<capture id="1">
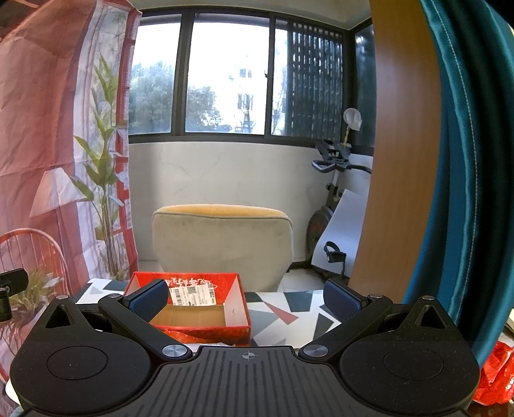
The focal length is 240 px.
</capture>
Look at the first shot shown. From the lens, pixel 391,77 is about 20.9 inches away.
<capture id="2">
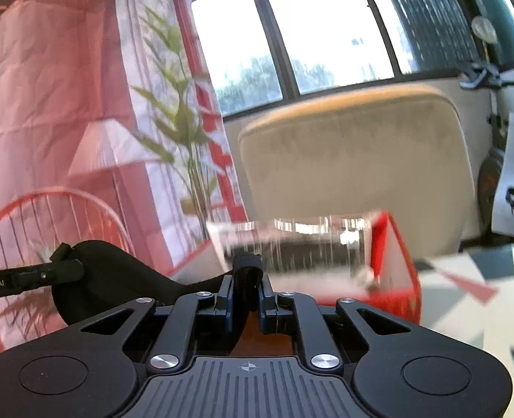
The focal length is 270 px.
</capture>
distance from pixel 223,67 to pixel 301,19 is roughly 27.0 inches
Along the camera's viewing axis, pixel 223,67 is 72.6 inches out.
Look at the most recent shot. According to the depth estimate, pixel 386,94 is 13.7 inches from the camera.
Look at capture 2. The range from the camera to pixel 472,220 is 51.0 inches.
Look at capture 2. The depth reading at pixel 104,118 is 22.8 inches.
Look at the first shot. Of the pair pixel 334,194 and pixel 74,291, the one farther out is pixel 334,194.
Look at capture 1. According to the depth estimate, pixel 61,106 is 20.1 inches from the camera.
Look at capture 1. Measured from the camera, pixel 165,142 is 68.1 inches away.
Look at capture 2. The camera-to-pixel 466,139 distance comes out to 50.3 inches.
